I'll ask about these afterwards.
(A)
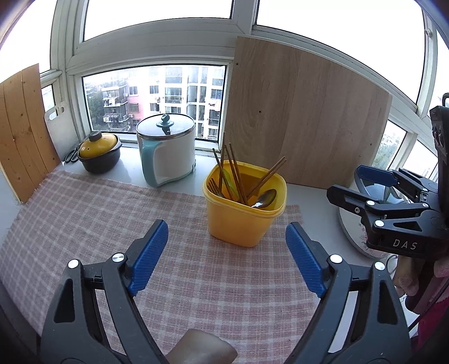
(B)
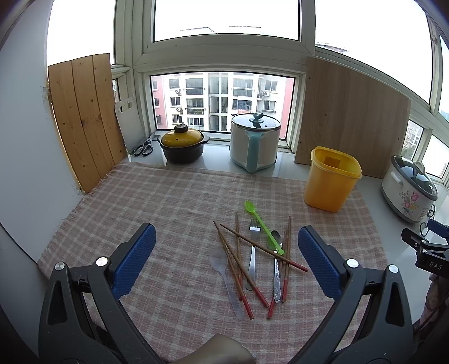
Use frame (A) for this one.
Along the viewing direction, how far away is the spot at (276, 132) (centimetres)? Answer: approximately 46 cm
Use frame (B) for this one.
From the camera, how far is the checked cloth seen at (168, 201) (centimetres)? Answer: approximately 45 cm
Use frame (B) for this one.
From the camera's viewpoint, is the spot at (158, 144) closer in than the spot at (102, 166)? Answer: no
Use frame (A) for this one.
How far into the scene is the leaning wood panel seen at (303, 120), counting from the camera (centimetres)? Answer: approximately 43 cm
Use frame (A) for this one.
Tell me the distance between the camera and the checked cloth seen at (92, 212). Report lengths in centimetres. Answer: approximately 35 cm
